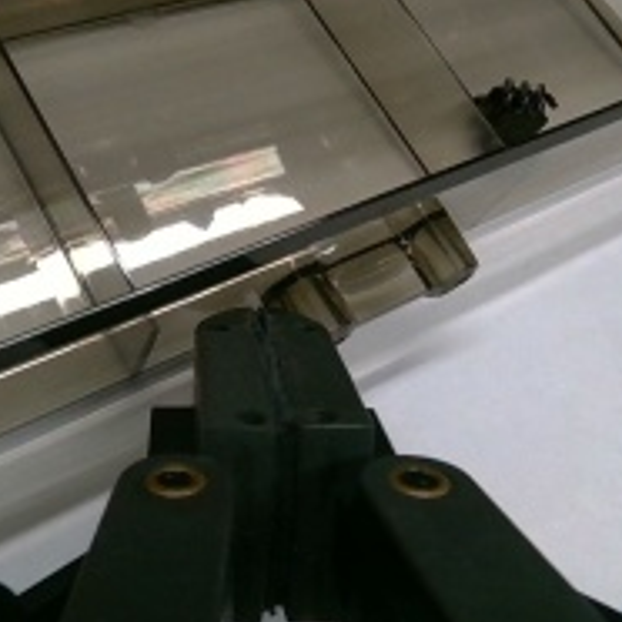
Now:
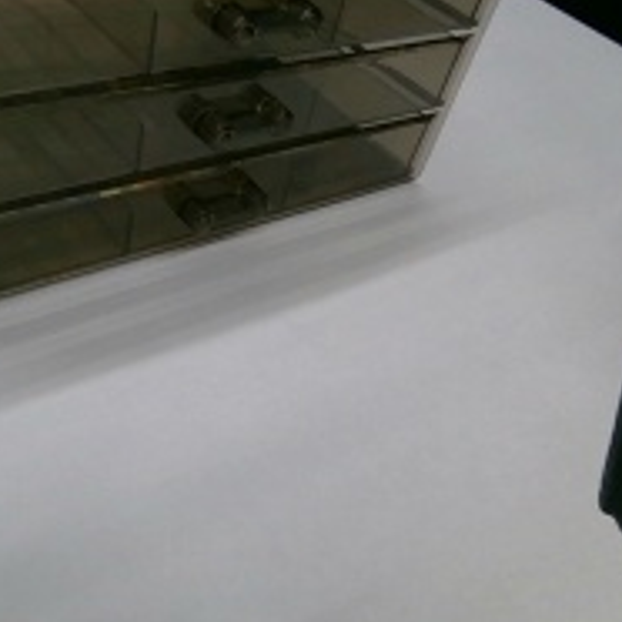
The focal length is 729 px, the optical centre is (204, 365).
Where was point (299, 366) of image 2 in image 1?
hidden
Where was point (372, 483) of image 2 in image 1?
hidden
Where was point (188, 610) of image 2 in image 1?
out of view
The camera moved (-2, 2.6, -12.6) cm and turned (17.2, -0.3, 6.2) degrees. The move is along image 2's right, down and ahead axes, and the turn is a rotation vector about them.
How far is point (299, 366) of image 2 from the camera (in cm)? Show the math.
Same point in image 1: hidden, so can't triangulate
Depth by eye ≈ 24.3 cm
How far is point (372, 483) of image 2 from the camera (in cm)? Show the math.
Same point in image 1: hidden, so can't triangulate
Depth by eye ≈ 21.6 cm
